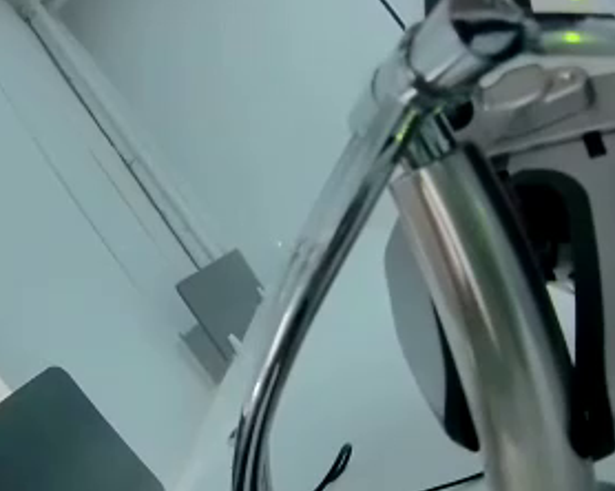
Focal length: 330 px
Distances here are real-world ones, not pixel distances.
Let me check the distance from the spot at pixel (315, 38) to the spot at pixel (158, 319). 1.50m
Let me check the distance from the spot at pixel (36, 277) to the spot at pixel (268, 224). 1.17m
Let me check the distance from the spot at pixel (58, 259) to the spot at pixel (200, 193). 1.02m
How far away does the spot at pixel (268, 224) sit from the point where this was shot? 1.62m
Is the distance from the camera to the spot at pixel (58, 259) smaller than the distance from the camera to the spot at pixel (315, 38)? Yes
